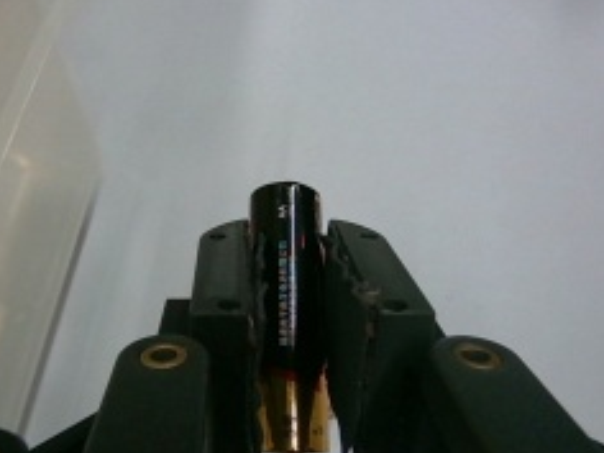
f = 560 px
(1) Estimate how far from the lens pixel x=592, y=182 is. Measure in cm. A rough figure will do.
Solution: 20 cm.
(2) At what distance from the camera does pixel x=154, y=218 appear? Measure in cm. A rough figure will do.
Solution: 19 cm.
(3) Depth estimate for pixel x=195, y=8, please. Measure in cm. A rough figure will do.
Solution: 24 cm.
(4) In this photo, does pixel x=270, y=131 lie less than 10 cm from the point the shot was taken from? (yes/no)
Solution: No.
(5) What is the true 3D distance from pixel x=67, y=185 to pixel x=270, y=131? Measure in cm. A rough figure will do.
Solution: 8 cm.
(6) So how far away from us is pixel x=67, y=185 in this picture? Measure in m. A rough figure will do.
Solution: 0.19 m.
